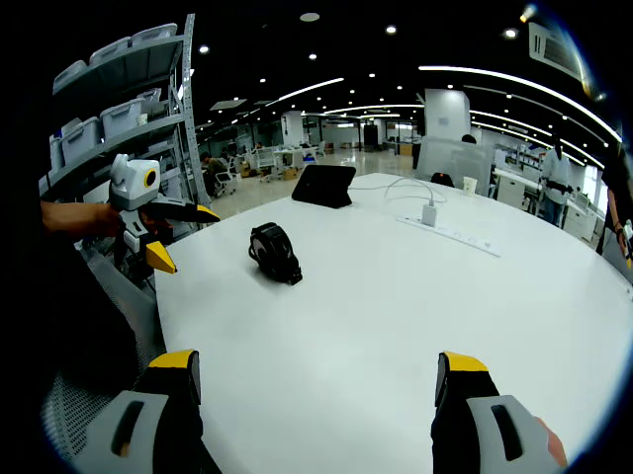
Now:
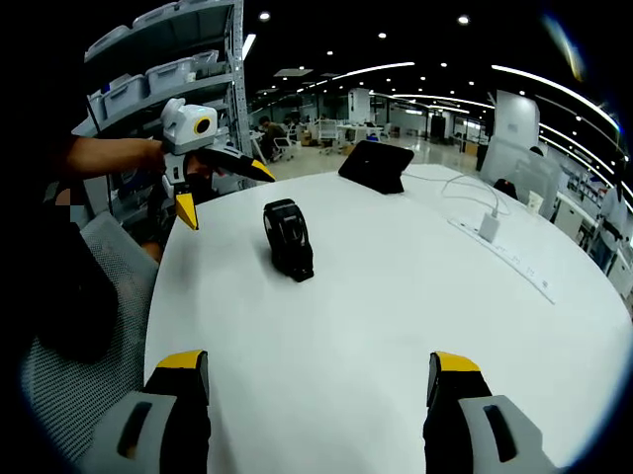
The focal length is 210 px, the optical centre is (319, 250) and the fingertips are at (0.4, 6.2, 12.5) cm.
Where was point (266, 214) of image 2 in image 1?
[255, 237]
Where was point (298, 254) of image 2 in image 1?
[287, 264]
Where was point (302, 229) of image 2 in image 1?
[287, 243]
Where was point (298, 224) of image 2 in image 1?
[284, 239]
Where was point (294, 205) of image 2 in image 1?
[277, 226]
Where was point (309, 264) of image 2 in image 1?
[298, 269]
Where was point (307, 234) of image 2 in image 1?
[291, 247]
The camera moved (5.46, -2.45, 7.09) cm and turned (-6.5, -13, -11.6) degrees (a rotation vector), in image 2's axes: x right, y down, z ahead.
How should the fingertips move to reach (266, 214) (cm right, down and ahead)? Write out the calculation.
Same point in image 1: (255, 237)
Lens distortion: small
With the camera's turn undone = (255, 237) rotated by (6.5, 13, 11.6) degrees = (310, 206)
Shift in x = 310 - 266 = 44 px
Pixels from centre = 310 - 319 = -9 px
Depth = (focal length · move right - pixels from centre · move ahead) / shift = (210 · 5.46 - (-9) · 7.09) / 44 = (1146.6 - (-63.81)) / 44 = 1210.41 / 44 = 27.5 cm
Right of the camera ≈ -7.1 cm
Down from the camera ≈ -4.9 cm
Offset = (right, down, depth) - fingertips = (-7.1, -4.9, 27.5) - (0.4, 6.2, 12.5) = (-7.5, -11.1, 15.0) cm
Between the fingers? no
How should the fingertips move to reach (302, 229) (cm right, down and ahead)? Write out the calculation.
Same point in image 1: (287, 243)
Lens distortion: small
With the camera's turn undone = (287, 243) rotated by (6.5, 13, 11.6) degrees = (339, 218)
Shift in x = 339 - 302 = 37 px
Pixels from centre = 339 - 319 = 20 px
Depth = (focal length · move right - pixels from centre · move ahead) / shift = (210 · 5.46 - 20 · 7.09) / 37 = (1146.6 - 141.8) / 37 = 1004.8 / 37 = 27.2 cm
Right of the camera = (x - centre x) · depth / focal length = (302 - 319) · 27.2 / 210 = -2.2 cm
Down from the camera = (y - centre y) · depth / focal length = (229 - 250) · 27.2 / 210 = -2.7 cm
Offset = (right, down, depth) - fingertips = (-2.2, -2.7, 27.2) - (0.4, 6.2, 12.5) = (-2.6, -8.9, 14.7) cm
Between the fingers? no
